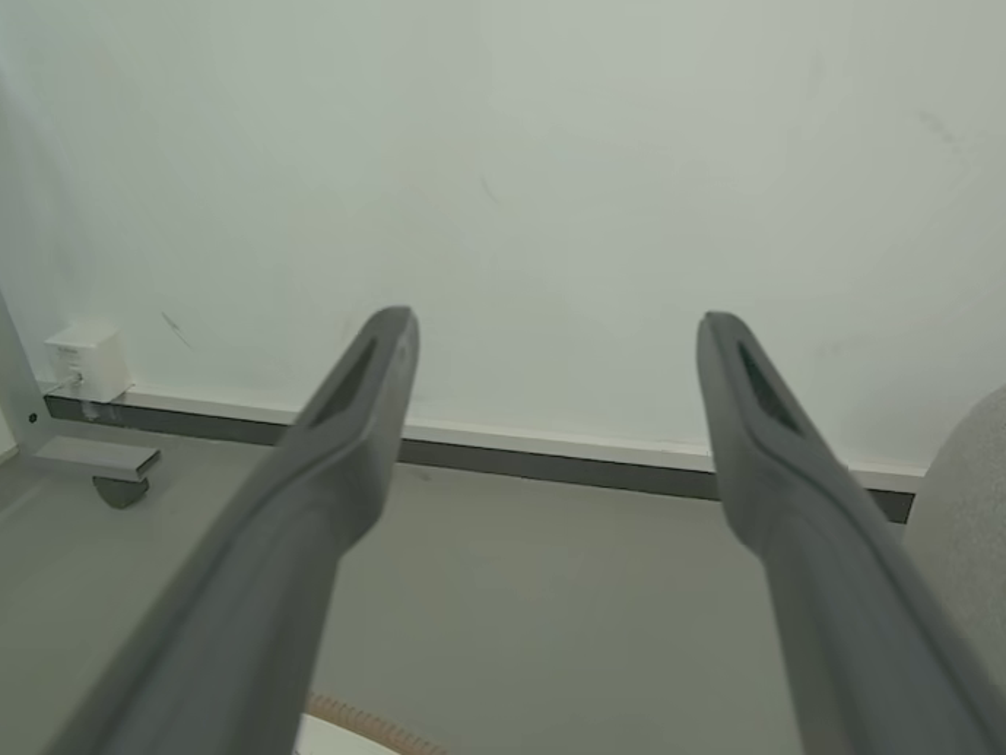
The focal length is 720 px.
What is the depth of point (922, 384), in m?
0.712
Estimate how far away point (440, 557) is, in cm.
78.2
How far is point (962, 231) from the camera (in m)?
0.642
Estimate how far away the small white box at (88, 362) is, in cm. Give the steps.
Real span ~ 10.7 cm
Edges: (78, 325), (99, 401)
Span in pixels = sqrt((99 - 78)**2 + (401 - 325)**2) = 79 px
Distance = focal length * real span / span in pixels = 720 * 10.7 / 79 = 97.5 cm
